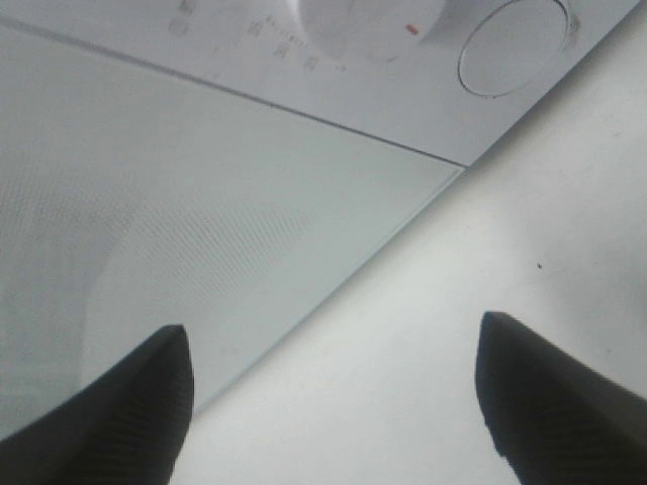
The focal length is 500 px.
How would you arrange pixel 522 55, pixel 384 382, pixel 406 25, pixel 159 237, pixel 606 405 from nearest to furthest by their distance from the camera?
pixel 606 405 < pixel 406 25 < pixel 522 55 < pixel 159 237 < pixel 384 382

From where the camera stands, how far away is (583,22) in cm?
14.8

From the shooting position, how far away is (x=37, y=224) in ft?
0.532

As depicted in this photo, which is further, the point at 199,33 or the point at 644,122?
the point at 644,122

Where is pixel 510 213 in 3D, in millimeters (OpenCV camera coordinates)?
(73, -4, 198)

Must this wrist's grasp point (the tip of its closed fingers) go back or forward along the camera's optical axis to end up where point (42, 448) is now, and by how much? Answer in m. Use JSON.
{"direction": "back", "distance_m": 0.057}

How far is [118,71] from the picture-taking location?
0.416 ft

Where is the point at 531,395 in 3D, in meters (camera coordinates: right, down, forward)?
(0.038, 0.032, 0.094)

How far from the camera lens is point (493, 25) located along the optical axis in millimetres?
141

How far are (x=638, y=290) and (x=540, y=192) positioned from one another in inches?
1.96

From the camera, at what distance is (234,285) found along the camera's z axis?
0.218 meters

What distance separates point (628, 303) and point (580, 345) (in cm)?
2.0

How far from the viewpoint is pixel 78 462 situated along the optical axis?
0.231 feet

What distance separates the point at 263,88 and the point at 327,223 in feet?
0.229

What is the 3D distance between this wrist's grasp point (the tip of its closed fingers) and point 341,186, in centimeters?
7.5

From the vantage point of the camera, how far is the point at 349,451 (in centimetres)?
24.7

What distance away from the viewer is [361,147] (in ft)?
0.546

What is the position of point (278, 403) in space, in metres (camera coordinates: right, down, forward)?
(-0.027, 0.107, 0.303)

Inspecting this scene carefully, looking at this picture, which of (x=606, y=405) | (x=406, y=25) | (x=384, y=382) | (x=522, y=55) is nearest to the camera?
(x=606, y=405)

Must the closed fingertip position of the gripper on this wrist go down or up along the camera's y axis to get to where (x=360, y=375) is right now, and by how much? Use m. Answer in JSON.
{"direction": "down", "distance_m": 0.042}

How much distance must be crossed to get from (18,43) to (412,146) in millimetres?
115

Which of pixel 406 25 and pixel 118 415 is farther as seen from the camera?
pixel 406 25

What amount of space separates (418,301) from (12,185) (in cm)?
16.0

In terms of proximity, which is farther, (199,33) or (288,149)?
(288,149)

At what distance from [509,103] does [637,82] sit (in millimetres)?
43

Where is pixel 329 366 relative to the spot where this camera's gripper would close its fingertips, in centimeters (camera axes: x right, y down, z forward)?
(0.3, 4.4, 14.7)

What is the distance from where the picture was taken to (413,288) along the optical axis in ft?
0.749
